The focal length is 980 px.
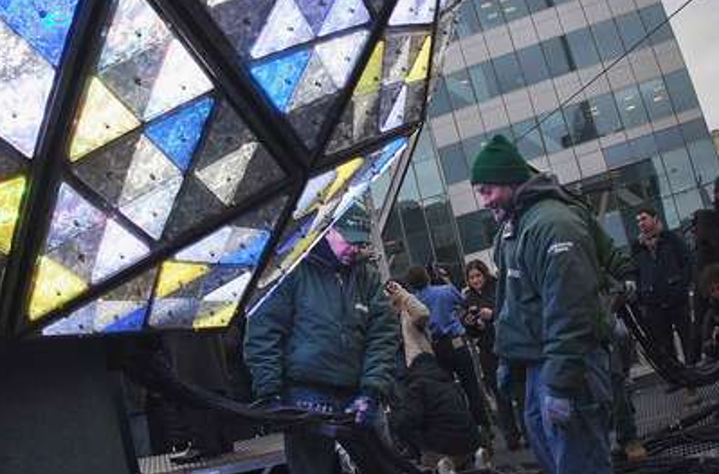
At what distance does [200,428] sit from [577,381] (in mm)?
3768

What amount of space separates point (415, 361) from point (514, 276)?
3121 millimetres

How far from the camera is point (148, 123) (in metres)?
2.17

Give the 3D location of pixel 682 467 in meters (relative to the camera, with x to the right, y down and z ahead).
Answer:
(1.68, 1.21, 5.55)

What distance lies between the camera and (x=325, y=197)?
9.60 ft

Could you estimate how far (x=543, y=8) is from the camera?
4327cm

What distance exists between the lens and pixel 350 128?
2.70 metres

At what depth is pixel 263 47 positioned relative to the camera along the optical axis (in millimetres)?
2234

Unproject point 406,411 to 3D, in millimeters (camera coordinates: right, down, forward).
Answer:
(331, 1286, 7465)

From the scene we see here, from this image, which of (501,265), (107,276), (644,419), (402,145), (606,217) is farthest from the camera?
(606,217)

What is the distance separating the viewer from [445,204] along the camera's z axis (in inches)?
1673

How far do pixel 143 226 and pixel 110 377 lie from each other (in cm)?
62

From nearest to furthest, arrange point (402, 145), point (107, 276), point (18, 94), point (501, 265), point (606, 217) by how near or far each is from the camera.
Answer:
1. point (18, 94)
2. point (107, 276)
3. point (402, 145)
4. point (501, 265)
5. point (606, 217)

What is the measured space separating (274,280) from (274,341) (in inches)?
79.3

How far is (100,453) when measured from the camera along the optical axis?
101 inches

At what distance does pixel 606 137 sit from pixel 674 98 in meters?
3.09

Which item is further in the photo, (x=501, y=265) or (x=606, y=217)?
(x=606, y=217)

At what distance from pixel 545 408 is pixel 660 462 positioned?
1.75 meters

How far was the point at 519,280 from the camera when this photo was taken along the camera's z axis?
4.59m

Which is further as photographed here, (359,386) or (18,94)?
(359,386)

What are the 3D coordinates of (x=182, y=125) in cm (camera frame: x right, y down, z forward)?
(-41, -26, 223)

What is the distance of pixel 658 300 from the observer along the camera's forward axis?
10.00 m
